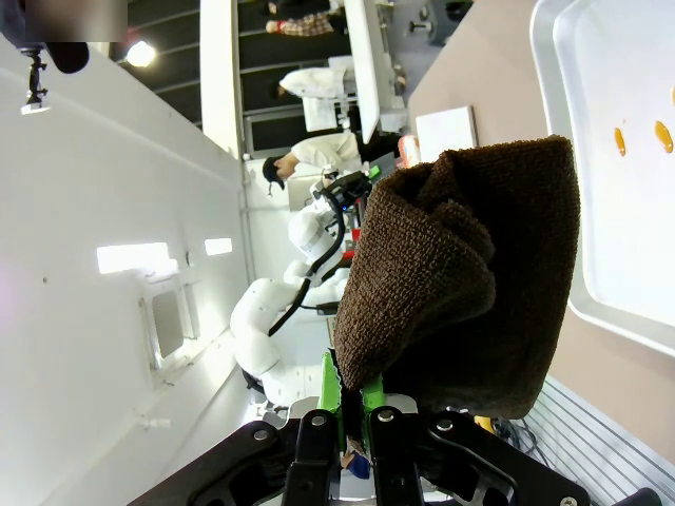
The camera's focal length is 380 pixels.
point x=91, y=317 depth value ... 2.00 meters.
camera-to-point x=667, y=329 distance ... 0.24 meters.
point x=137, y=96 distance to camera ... 2.78 meters.
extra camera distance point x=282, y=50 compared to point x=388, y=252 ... 5.75 meters.
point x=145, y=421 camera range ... 2.34 meters.
